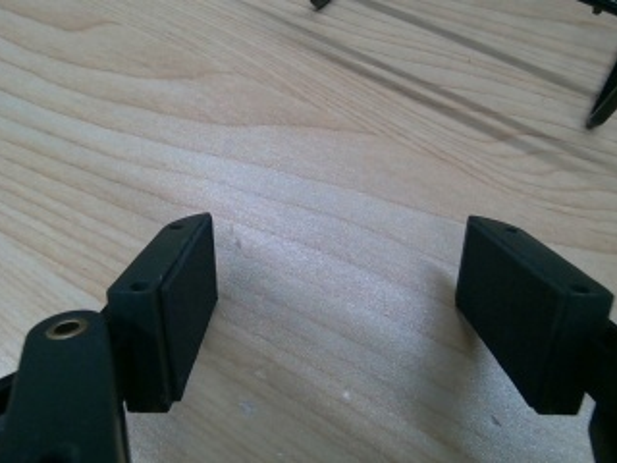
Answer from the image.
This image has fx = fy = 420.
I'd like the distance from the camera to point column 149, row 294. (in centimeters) 6.4 centimeters
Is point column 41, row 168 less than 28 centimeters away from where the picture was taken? yes
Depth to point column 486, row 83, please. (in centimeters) 14.4 centimeters
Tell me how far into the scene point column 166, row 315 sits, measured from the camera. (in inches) 2.7 inches
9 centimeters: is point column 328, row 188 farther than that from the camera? yes
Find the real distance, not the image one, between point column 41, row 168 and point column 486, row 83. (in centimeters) 14.7 centimeters
